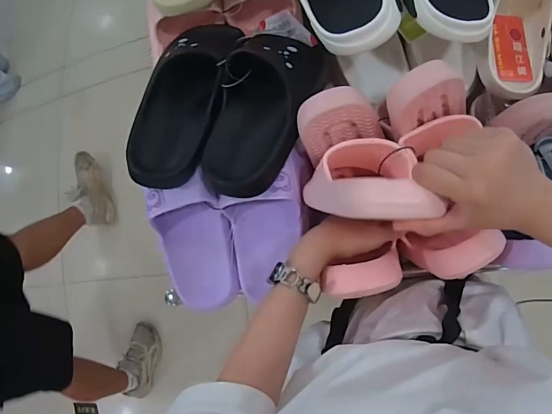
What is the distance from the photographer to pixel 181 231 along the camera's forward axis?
523 mm

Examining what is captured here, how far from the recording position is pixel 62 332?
0.992m

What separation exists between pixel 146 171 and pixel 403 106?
0.270 meters

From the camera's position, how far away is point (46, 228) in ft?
3.885

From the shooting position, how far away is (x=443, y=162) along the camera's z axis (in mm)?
286

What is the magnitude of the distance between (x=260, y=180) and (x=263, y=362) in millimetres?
183

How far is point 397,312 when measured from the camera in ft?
1.423

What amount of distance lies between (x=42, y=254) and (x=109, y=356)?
45.6 cm

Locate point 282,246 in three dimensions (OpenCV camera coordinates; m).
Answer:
(0.008, 0.046, 0.509)

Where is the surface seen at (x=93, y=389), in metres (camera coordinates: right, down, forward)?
(-0.601, 0.551, 1.195)

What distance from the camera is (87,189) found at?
56.74 inches

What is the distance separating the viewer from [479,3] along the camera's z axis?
0.395m

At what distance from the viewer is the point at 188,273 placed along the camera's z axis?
0.522 metres

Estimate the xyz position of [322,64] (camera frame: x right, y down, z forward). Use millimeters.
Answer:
(52, -176, 506)

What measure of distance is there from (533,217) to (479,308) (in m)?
0.167

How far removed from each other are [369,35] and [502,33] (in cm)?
20.3

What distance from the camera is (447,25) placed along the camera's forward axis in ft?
1.318
